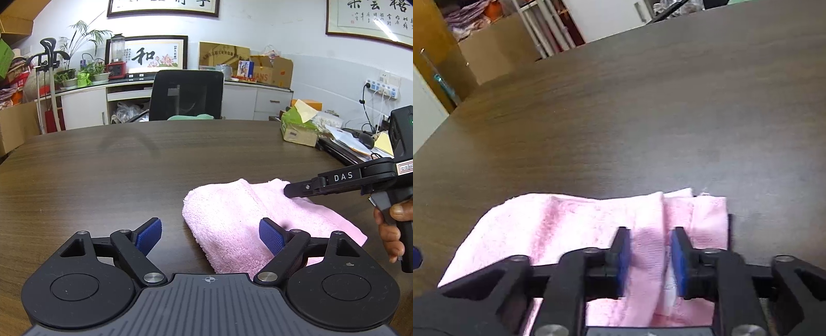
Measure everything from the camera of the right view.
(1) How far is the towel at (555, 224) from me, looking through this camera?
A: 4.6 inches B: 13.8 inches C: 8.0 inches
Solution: C: 8.0 inches
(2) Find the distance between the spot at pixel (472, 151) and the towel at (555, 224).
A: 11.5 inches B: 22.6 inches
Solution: A: 11.5 inches
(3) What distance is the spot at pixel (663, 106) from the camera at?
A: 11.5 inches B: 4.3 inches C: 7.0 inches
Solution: A: 11.5 inches
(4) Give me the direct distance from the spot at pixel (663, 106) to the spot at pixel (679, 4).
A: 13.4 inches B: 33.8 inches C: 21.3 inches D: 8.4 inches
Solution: B: 33.8 inches
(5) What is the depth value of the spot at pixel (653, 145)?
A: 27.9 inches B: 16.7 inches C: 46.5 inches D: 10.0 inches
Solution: D: 10.0 inches
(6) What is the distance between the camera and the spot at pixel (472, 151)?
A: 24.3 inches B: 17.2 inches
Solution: B: 17.2 inches
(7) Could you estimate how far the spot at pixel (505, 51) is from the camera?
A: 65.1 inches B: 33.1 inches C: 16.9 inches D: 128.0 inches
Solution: A: 65.1 inches
